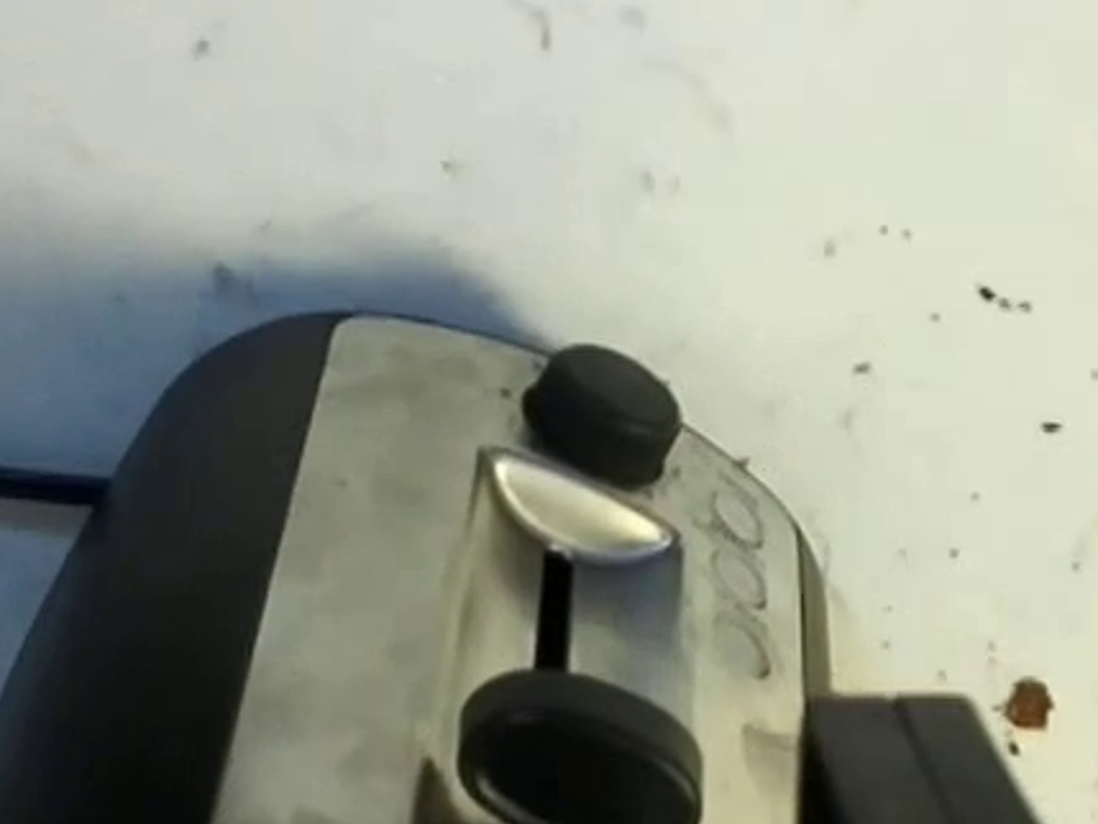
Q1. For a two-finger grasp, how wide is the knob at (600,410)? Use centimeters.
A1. I'd say 2.8 cm.

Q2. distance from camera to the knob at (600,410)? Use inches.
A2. Maybe 13.2 in.

